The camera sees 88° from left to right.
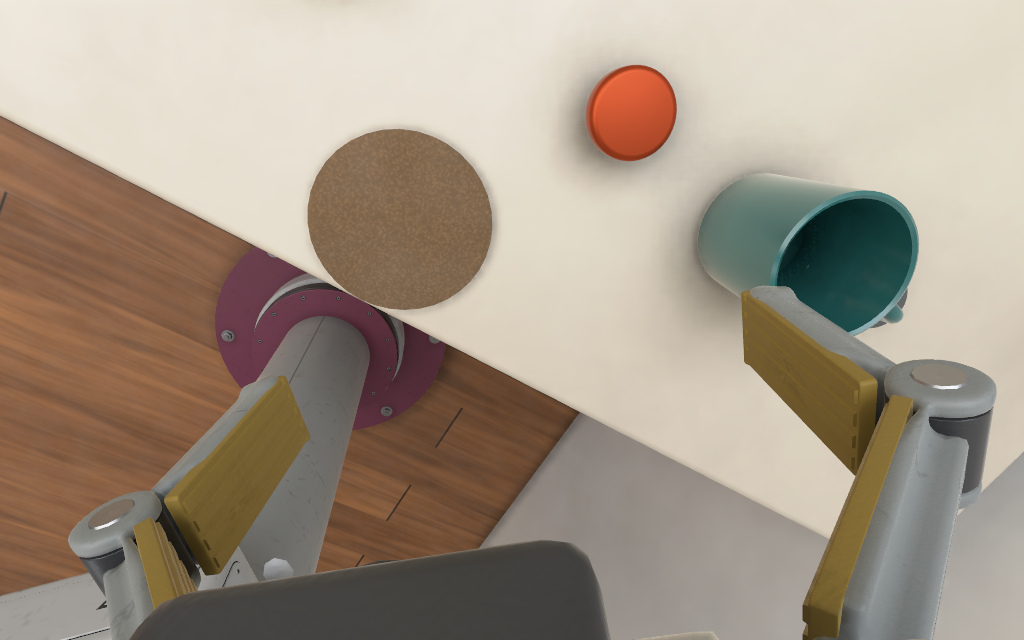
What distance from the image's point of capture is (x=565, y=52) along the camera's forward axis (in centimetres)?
32.0

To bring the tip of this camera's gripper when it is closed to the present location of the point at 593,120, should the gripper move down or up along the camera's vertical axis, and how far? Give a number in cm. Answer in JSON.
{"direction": "up", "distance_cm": 12.8}

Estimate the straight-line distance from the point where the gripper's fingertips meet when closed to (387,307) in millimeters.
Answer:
209

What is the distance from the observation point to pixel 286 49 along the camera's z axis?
301 millimetres

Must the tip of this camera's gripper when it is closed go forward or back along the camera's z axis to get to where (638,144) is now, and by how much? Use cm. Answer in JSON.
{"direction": "forward", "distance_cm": 13.9}

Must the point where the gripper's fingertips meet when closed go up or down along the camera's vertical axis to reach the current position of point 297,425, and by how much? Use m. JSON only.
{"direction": "down", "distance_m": 0.019}

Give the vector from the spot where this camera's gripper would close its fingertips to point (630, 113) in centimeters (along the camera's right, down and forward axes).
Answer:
(6.7, -13.2, 13.2)

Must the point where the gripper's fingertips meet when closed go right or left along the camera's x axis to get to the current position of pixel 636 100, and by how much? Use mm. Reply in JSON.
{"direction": "right", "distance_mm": 70}

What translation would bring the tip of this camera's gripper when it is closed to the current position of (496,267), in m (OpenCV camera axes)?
(-0.011, -0.051, 0.192)

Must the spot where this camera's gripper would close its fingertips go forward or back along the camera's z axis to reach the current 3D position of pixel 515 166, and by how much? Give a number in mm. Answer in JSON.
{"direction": "forward", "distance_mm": 169}

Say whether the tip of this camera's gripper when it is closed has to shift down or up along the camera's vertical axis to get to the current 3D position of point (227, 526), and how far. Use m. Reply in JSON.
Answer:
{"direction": "down", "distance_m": 0.037}

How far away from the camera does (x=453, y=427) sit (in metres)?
1.333

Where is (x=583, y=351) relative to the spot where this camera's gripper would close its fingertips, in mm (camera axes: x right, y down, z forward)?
(53, 8, 225)

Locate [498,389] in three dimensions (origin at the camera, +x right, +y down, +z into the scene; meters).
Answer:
(-0.033, 0.170, 1.309)

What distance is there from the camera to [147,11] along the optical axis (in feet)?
0.938

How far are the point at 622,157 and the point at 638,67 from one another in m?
0.048

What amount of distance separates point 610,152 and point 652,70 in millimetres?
48

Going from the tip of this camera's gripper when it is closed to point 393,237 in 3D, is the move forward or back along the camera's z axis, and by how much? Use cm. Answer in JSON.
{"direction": "forward", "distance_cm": 17.1}

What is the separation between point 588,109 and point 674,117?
0.050m

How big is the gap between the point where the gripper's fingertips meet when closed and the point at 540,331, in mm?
215
